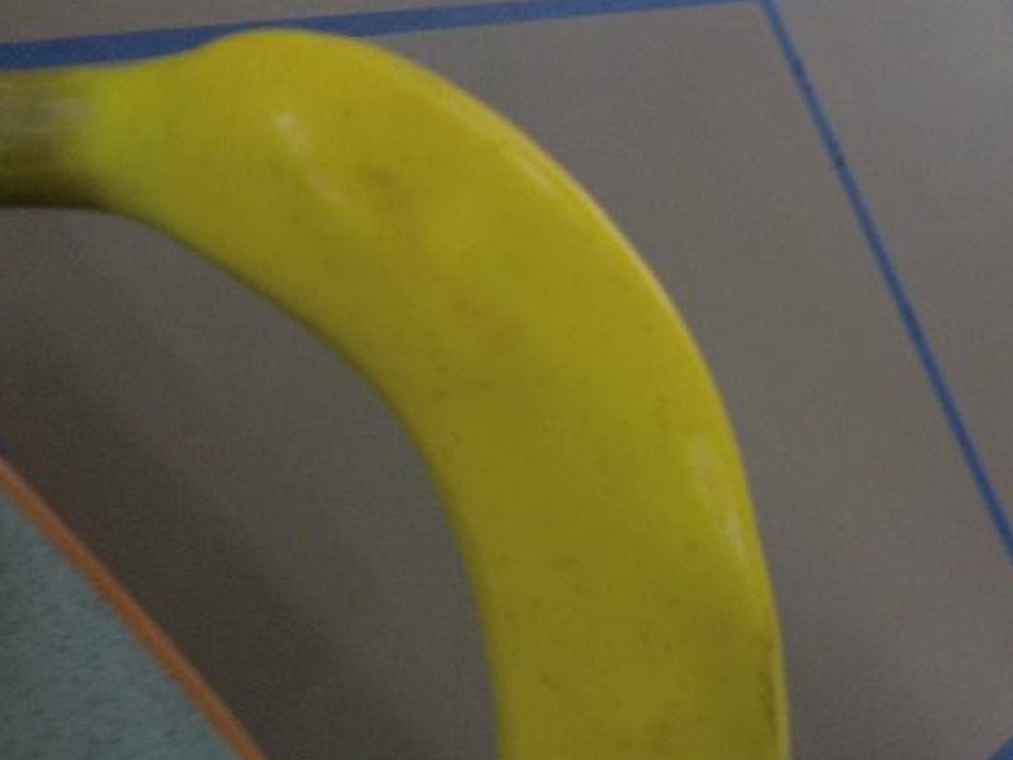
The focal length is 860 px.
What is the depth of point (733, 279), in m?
0.396
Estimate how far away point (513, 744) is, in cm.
11.5
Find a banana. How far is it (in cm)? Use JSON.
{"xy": [318, 163], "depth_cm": 10.6}
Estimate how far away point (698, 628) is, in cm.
10.7
